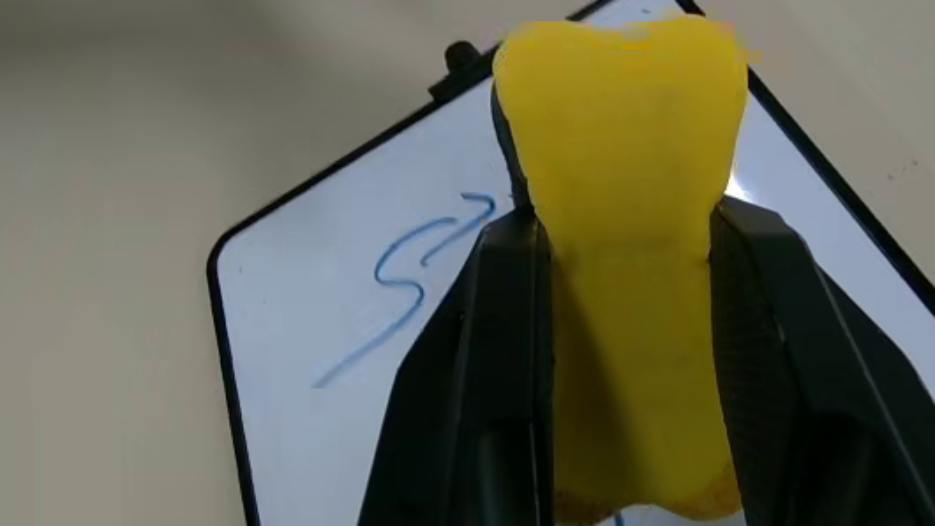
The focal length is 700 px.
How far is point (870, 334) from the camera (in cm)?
6.9
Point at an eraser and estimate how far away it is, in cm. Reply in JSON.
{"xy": [623, 216], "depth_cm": 9.4}
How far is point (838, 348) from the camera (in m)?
0.067
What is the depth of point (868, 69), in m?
0.495
